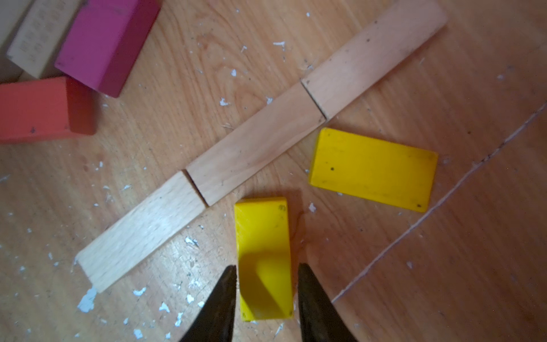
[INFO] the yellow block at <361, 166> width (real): 2.9cm
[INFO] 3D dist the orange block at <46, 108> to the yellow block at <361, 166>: 17.7cm
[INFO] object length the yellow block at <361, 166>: 5.9cm
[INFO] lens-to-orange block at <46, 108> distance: 10.8cm
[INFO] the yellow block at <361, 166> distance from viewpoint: 9.8cm
